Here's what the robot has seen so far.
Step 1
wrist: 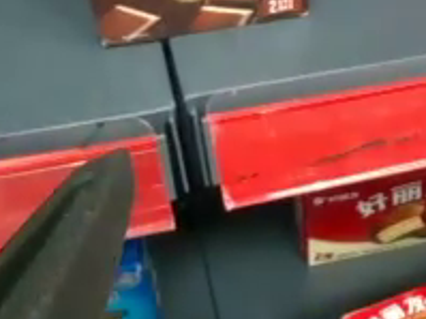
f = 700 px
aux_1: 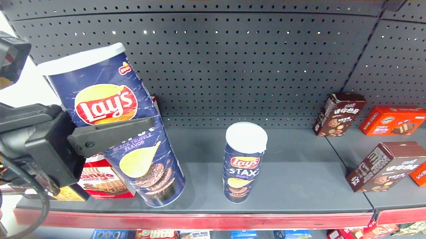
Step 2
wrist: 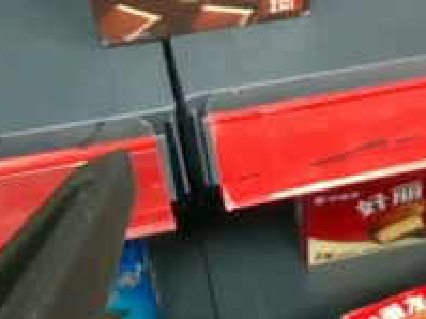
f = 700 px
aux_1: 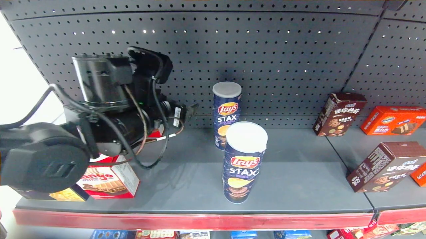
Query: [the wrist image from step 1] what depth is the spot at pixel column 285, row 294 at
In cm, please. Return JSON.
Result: {"result_cm": 67.1}
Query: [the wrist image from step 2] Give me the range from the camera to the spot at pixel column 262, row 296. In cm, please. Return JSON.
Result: {"result_cm": 67.2}
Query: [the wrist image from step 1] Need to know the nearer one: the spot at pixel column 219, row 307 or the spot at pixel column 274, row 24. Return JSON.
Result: {"result": "spot at pixel column 274, row 24"}
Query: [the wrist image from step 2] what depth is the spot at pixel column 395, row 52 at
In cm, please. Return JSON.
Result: {"result_cm": 27.3}
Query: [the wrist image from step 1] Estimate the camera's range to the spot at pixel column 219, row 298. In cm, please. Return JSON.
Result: {"result_cm": 67.8}
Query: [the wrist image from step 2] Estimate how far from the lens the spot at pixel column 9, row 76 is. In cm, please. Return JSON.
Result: {"result_cm": 28.9}
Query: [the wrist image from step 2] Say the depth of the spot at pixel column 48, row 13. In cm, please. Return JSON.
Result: {"result_cm": 31.3}
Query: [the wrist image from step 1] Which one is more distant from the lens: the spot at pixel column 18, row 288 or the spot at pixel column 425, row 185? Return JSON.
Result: {"result": "spot at pixel column 425, row 185"}
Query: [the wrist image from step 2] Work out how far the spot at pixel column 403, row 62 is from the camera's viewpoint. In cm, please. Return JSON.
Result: {"result_cm": 27.0}
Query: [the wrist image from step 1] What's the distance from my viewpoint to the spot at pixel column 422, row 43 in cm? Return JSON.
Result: {"result_cm": 27.5}
